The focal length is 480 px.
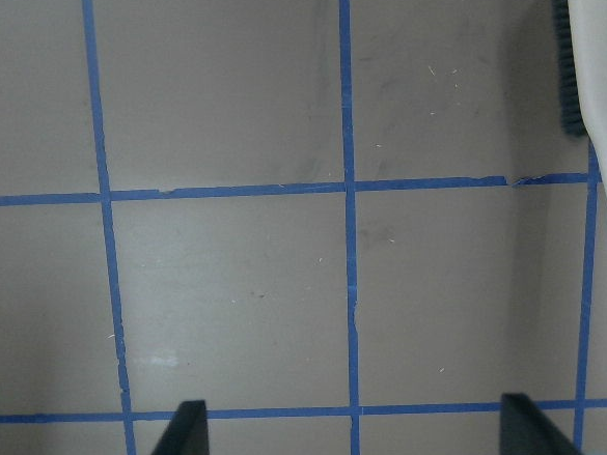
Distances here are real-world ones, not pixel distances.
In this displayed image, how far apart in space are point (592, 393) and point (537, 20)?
381 mm

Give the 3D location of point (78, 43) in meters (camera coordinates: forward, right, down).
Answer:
(0.462, -0.213, -0.175)

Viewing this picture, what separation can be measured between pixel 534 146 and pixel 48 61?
1.553ft

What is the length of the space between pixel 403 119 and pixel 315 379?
0.28 m

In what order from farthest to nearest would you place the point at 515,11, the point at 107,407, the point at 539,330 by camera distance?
the point at 107,407 > the point at 539,330 > the point at 515,11

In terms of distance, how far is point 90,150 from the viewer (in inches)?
18.82

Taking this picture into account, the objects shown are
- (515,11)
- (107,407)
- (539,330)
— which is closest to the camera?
(515,11)

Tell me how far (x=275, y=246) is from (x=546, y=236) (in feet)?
0.88

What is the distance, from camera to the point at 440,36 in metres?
0.45

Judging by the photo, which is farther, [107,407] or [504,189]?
[107,407]

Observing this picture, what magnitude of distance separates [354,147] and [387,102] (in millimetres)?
53

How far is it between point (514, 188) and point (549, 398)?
22.8cm

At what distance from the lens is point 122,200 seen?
485 mm

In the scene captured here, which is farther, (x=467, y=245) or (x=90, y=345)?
(x=90, y=345)

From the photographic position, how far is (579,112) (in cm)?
45.1

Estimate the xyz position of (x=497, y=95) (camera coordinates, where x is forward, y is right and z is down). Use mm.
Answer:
(455, 184, -125)

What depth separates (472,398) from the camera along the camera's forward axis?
1.645ft

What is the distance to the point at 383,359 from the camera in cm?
49.9

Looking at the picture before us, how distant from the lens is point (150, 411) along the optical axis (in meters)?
0.52

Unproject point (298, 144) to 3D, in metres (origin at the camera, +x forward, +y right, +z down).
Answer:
(0.469, -0.005, -0.081)

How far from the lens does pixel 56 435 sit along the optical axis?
528 mm

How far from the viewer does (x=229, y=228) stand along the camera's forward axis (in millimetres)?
484

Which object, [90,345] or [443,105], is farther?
[90,345]
